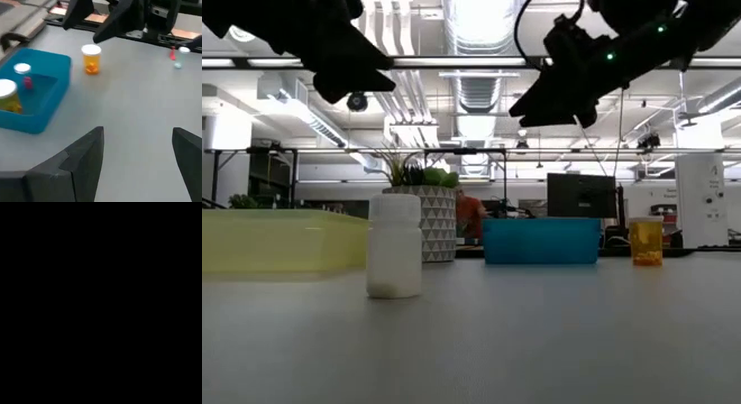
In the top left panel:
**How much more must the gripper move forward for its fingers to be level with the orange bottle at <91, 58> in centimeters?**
~36.6 centimeters

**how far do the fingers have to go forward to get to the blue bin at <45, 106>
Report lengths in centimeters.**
~20.2 centimeters

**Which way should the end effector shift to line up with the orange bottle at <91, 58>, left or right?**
Left

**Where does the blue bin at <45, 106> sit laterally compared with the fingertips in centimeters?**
Left: 14.7 centimeters

